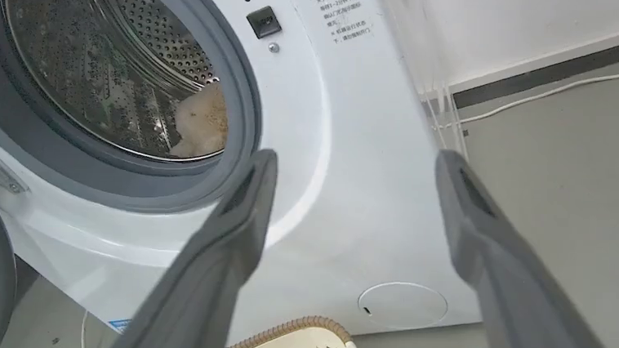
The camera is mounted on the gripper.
> How far do you reckon the surface at (152, 117) is from the surface at (536, 62)? Give it in centimeters. Digits only.
75.6
> Say the depth of the surface at (87, 145). Give it in centimeters. Digits only.
54.8
> How far would I have to move to get from the surface at (314, 203) to the surface at (381, 278) in a straight line? Give it in centimeters. Digits only.
14.3
> i need the depth for the surface at (323, 46)
Give it in centimeters. Digits only.
30.2
> depth from camera for the surface at (152, 117)
Give it in centimeters. Digits only.
66.3
> Distance of the surface at (536, 62) from the lens? Give it in centimeters. Digits only.
79.1
